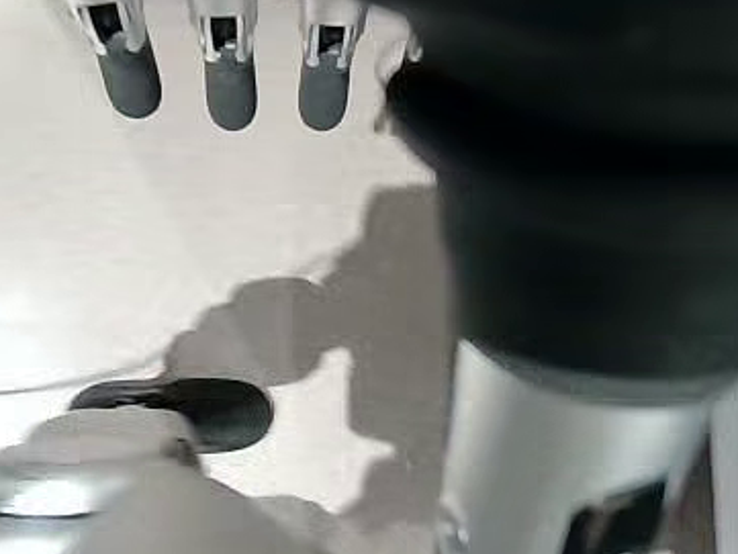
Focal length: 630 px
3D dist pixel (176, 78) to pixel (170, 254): 19.4cm
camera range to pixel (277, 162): 68.9cm
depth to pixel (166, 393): 60.6cm
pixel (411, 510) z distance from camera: 68.9cm
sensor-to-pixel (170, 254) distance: 64.4cm
